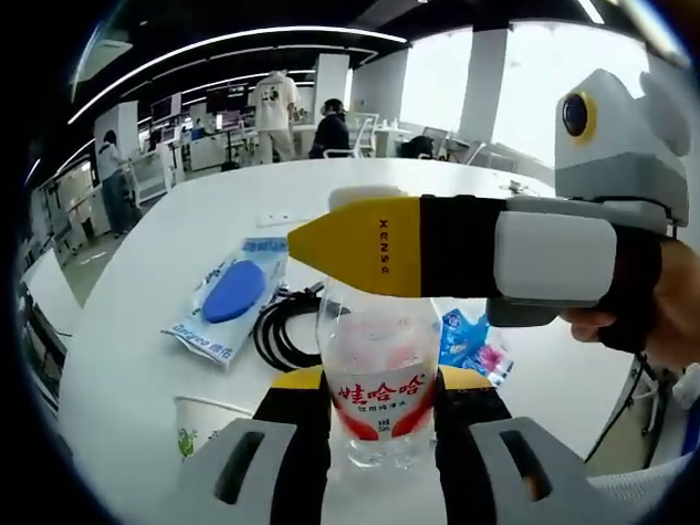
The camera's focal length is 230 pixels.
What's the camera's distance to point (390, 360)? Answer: About 83 mm from the camera.
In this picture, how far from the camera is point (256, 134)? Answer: Depth: 2461 mm.
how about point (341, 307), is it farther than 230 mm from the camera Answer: No.
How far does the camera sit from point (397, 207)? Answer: Somewhere near 63 mm.
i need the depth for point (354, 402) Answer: It's about 87 mm away.
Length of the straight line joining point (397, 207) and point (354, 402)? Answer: They're about 79 mm apart.
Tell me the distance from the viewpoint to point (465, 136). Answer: Approximately 2504 mm.
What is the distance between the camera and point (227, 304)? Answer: The depth is 263 mm.
